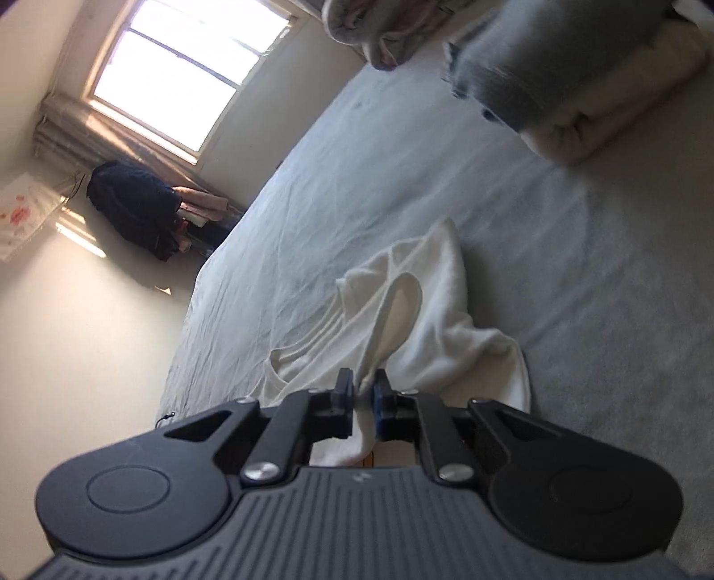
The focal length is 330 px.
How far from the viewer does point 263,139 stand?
2220 millimetres

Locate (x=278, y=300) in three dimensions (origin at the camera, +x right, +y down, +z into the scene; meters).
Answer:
(-0.142, 0.008, 0.571)

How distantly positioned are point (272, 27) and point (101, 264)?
6.993 feet

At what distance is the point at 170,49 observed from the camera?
166.5cm

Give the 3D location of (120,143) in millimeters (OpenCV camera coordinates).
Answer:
(-1892, -1203, 1908)

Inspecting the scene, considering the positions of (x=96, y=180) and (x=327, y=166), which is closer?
(x=327, y=166)

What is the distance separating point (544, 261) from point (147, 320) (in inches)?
94.36

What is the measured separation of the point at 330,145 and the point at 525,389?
831 millimetres

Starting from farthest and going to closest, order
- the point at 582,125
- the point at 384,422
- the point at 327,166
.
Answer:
the point at 327,166, the point at 582,125, the point at 384,422

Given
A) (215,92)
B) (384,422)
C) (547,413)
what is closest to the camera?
(384,422)

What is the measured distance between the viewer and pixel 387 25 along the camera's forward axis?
63.5 centimetres

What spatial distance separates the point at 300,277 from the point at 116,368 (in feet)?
5.936

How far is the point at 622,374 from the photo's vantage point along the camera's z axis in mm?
129

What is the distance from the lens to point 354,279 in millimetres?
355

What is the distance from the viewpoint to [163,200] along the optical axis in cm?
202.9

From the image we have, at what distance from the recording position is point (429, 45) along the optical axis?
24.93 inches

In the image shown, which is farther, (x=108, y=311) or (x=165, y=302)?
(x=165, y=302)

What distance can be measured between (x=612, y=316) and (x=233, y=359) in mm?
645

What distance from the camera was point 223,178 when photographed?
2374 mm

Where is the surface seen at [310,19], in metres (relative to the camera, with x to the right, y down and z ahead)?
(-0.331, -1.869, 1.644)

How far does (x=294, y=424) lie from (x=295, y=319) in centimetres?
41.3

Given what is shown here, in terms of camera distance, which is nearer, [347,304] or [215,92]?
[347,304]

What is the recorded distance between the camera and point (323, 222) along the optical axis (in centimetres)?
58.1
